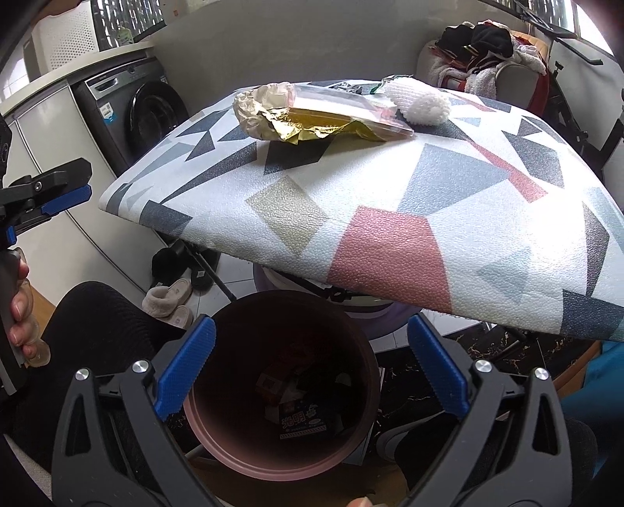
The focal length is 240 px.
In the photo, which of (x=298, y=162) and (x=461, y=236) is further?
(x=298, y=162)

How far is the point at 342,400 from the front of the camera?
1.104ft

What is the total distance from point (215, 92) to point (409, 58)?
1066 millimetres

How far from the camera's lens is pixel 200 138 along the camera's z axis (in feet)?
1.276

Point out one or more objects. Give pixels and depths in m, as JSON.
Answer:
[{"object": "bin", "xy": [362, 351], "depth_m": 0.267}]

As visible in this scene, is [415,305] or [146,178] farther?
[146,178]

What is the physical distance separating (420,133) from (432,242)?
0.189m

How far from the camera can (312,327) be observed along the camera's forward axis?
370mm

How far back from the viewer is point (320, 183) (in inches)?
8.49

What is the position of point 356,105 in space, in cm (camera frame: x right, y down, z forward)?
(5.7, -18.6, 26.6)

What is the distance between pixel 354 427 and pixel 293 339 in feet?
0.661

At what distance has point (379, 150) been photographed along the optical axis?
0.242 meters

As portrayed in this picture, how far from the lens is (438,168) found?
0.206 metres

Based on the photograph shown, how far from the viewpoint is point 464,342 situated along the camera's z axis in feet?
1.700

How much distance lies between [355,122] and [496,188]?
0.538 feet

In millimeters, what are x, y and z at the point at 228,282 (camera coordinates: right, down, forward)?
(-288, 114, 786)

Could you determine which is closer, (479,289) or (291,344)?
(479,289)

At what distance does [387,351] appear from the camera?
0.559 m
